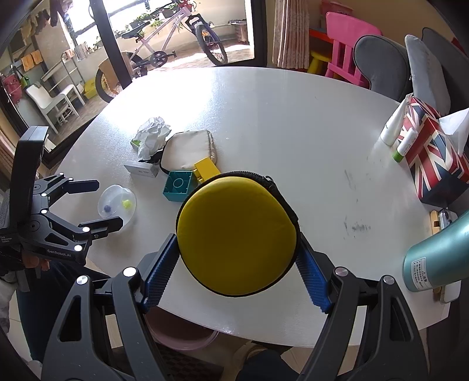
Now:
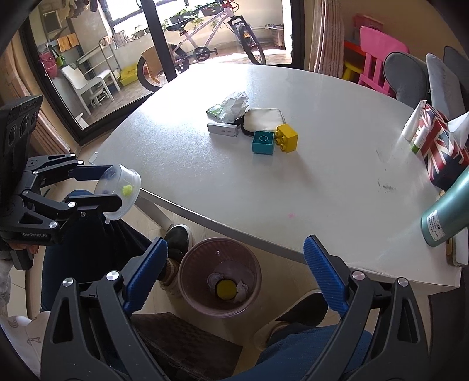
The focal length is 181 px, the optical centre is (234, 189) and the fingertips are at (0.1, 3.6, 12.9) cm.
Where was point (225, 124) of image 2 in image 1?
[140, 163]
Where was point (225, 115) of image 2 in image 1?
[141, 151]
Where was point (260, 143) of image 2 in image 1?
[172, 191]
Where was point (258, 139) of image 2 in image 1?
[172, 184]
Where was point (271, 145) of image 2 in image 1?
[185, 194]
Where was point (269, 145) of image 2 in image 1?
[183, 194]
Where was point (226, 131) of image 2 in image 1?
[143, 171]
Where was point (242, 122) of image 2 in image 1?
[161, 156]
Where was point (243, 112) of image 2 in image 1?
[162, 142]
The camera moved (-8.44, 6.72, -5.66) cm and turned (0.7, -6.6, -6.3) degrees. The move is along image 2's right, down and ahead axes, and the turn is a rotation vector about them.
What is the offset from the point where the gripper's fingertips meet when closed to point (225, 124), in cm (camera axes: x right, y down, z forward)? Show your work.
Same point in image 1: (140, 163)
Lens distortion: too large to triangulate
Estimated depth ≈ 30.0 cm
Right of the camera ≈ -1.6 cm
Down from the camera ≈ -11.5 cm
From the fingertips = (right, down, depth) − fingertips = (-1.6, -11.5, 30.0) − (0.1, 3.6, 12.9) = (-1.7, -15.1, 17.1) cm
Would closing now pinch that exact spot? no
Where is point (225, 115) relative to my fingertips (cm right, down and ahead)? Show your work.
Same point in image 1: (141, 151)
Lens distortion: too large to triangulate
Estimated depth ≈ 30.4 cm
Right of the camera ≈ -1.7 cm
Down from the camera ≈ -13.2 cm
From the fingertips = (right, down, depth) − fingertips = (-1.7, -13.2, 30.4) − (0.1, 3.6, 12.9) = (-1.8, -16.8, 17.5) cm
Would closing now pinch that exact spot? no
